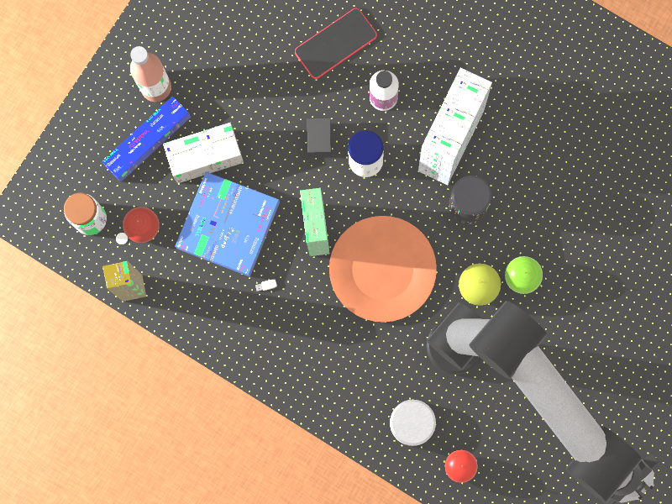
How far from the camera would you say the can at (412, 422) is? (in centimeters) Roughly 295 centimetres.
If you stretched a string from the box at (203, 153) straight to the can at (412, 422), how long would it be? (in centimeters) It comes to 64 centimetres.
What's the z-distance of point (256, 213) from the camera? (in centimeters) Point (256, 213) sits about 302 centimetres away.
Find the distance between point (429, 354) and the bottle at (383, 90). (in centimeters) Somewhere around 50 centimetres.
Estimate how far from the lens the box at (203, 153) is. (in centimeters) I'd say 300 centimetres.
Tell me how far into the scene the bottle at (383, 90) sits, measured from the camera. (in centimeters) Estimated at 297 centimetres.
